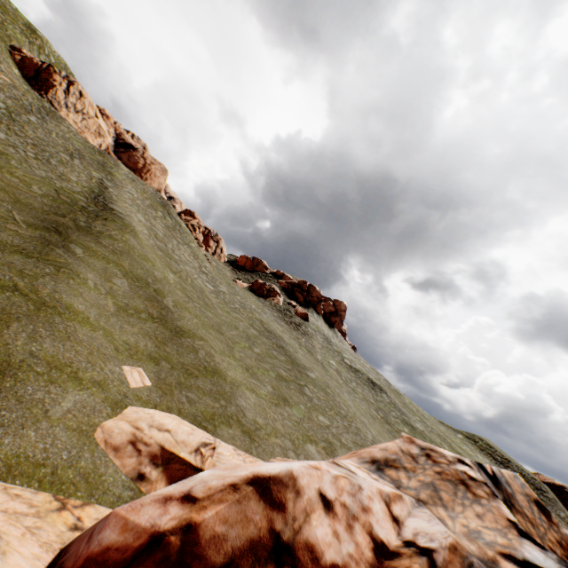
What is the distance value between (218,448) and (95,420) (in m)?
4.03

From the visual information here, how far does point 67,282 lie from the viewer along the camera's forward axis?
12180 mm

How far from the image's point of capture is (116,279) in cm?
1591

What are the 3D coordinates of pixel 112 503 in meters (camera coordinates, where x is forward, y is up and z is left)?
(6.79, -5.25, 4.11)

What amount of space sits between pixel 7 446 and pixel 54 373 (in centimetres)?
248

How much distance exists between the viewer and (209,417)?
12.1 meters

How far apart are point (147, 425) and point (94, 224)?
15.5 m

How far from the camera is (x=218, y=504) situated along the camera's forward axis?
3883mm

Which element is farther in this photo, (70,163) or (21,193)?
(70,163)

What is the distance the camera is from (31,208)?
1614cm

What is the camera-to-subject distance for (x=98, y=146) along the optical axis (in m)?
41.8

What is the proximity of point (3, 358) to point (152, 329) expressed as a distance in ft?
24.1

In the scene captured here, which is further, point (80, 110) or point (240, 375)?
point (80, 110)

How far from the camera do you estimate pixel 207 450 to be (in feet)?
31.3

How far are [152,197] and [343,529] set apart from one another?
149 ft

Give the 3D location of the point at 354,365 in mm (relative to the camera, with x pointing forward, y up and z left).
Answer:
(45938, -13135, -11413)

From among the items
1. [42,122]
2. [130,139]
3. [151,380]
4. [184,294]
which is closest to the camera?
[151,380]

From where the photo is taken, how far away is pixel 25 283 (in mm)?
10453

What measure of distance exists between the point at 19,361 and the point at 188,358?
7.76 meters

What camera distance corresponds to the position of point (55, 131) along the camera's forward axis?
1248 inches

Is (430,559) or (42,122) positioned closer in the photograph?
(430,559)

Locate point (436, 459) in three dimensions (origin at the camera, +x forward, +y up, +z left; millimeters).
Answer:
(8594, -5304, -4606)

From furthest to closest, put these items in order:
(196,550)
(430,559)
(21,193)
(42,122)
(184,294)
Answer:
1. (42,122)
2. (184,294)
3. (21,193)
4. (430,559)
5. (196,550)
